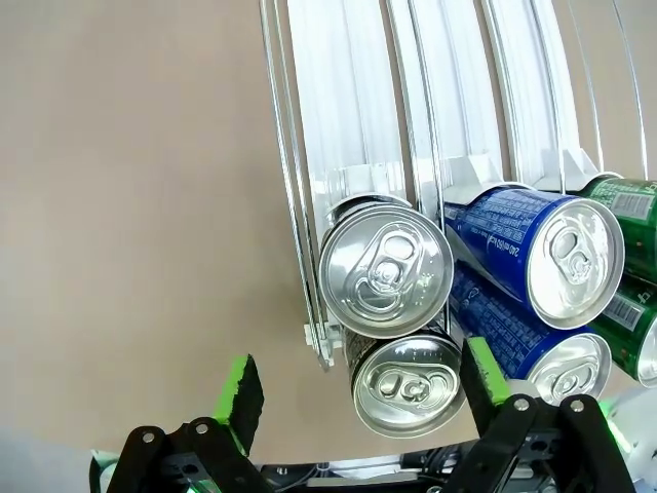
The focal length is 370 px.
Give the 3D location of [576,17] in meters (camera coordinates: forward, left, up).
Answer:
(0.223, -0.214, 0.199)

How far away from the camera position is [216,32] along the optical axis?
0.234m

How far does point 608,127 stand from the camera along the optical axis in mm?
242

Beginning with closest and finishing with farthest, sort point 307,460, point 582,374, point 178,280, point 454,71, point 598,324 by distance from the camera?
point 582,374, point 598,324, point 454,71, point 178,280, point 307,460

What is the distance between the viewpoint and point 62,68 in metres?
0.237

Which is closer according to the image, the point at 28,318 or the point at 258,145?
the point at 258,145

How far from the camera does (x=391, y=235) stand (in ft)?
0.455

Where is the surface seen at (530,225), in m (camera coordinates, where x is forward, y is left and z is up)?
(0.128, -0.078, 0.009)

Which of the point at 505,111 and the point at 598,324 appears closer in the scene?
the point at 598,324

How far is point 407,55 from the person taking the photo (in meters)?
0.232

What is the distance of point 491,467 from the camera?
0.070 meters

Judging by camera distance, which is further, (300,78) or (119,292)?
(119,292)

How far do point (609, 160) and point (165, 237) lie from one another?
370 mm

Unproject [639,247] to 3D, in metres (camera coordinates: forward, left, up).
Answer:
(0.131, -0.146, 0.001)

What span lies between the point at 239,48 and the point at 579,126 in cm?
27.2

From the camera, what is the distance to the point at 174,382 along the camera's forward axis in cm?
29.2

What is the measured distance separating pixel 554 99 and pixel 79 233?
15.70 inches

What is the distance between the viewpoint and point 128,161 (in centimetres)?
25.5

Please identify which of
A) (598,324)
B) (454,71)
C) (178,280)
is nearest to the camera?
(598,324)

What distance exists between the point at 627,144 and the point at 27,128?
1.777ft

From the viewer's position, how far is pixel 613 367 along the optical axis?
28.8 centimetres

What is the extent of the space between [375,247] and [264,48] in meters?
0.183

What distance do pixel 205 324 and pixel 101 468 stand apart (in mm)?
479
